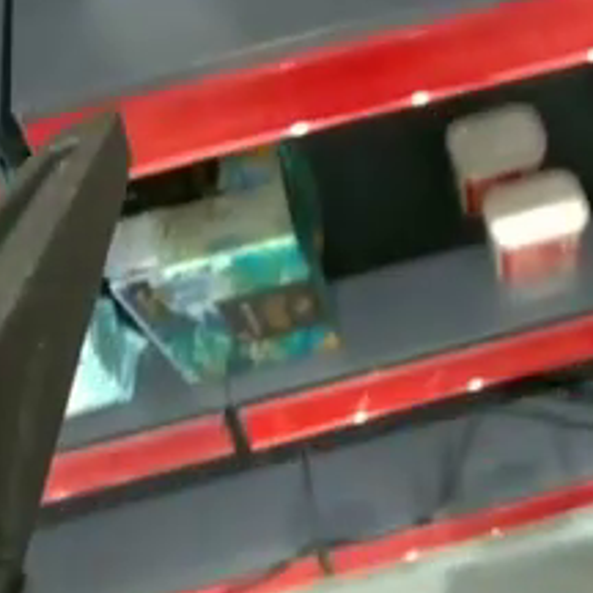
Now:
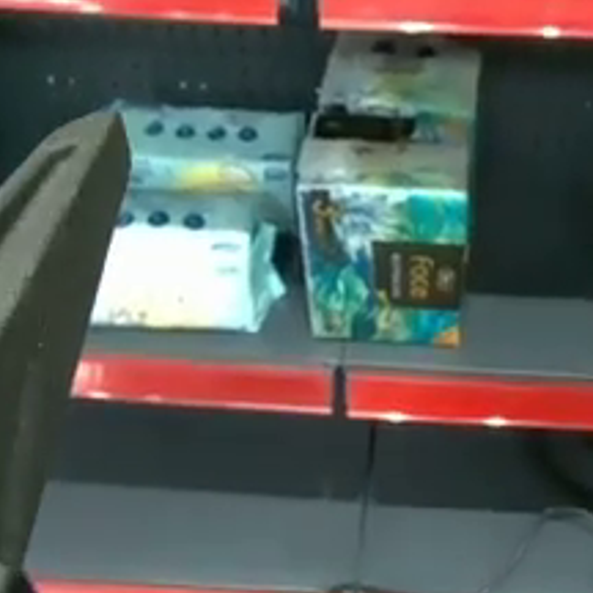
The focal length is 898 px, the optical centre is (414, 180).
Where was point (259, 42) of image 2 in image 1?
hidden
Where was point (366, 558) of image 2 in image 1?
[319, 510]
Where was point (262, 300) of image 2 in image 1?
[125, 367]
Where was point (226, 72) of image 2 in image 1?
hidden
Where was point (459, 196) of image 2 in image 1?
[286, 240]
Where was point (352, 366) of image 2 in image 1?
[241, 402]
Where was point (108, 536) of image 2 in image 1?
[65, 579]
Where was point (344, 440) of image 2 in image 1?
hidden
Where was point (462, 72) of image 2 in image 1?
hidden
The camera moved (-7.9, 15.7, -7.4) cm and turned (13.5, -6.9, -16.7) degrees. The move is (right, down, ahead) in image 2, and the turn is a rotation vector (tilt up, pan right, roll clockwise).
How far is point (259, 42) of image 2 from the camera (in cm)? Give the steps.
Same point in image 1: hidden, so can't triangulate
Estimated depth: about 90.3 cm
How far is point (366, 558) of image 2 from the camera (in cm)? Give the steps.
Same point in image 1: (319, 510)
Lens distortion: small
With the camera's turn undone = (319, 510) rotated by (-13.5, 6.9, 16.7) degrees = (288, 737)
Shift in y = 737 - 558 = 179 px
Pixels from centre = 737 - 180 = 557 px
Depth = (focal length * move down - pixels from centre * move ahead) / shift = (898 * 15.7 - 557 * (-7.4)) / 179 = (14098.6 - (-4121.8)) / 179 = 18220.4 / 179 = 101.8 cm
